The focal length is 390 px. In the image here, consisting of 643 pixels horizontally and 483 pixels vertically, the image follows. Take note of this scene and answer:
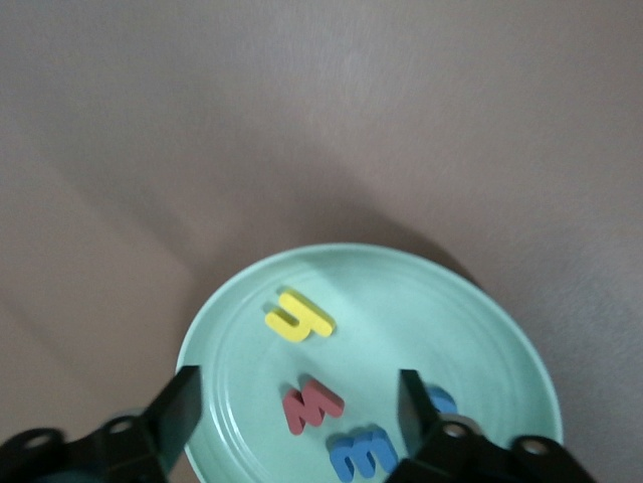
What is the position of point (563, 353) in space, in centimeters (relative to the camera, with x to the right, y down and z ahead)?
(12.3, 5.5, 19.8)

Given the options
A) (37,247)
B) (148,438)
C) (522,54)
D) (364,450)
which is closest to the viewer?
(148,438)

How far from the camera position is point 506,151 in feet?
0.603

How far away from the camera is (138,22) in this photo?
0.206m

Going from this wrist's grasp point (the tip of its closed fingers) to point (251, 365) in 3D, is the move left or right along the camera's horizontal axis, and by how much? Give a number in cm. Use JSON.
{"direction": "left", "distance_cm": 3.3}

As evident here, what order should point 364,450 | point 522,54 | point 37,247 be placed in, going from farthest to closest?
point 37,247 > point 364,450 > point 522,54

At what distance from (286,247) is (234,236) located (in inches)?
1.22

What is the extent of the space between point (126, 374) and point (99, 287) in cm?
6.2

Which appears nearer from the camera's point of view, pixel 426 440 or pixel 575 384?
pixel 426 440

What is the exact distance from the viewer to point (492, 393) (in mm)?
204

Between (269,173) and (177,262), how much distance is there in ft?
0.260

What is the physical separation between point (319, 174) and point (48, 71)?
6.67 inches

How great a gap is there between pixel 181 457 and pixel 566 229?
0.273m

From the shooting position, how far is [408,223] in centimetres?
20.0

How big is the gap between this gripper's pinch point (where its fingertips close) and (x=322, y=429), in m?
0.083

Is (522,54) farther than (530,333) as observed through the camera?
No

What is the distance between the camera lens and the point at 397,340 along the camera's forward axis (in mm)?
210

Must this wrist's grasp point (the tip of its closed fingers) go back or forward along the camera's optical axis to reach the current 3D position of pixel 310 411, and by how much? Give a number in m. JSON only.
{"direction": "forward", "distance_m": 0.057}

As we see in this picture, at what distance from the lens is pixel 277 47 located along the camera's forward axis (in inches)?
7.66

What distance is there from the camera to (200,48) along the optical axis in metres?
0.202

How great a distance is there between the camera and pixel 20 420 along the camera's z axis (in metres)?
0.287

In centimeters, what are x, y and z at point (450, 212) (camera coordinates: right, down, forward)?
(6.3, -1.7, 19.5)

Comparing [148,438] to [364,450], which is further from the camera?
[364,450]

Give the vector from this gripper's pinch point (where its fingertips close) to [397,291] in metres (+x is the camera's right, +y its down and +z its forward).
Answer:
(0.048, -0.039, 0.038)

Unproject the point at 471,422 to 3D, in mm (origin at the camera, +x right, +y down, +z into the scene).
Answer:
(40, 48, 105)

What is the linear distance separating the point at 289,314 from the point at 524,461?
143 millimetres

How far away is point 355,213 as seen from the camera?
0.671ft
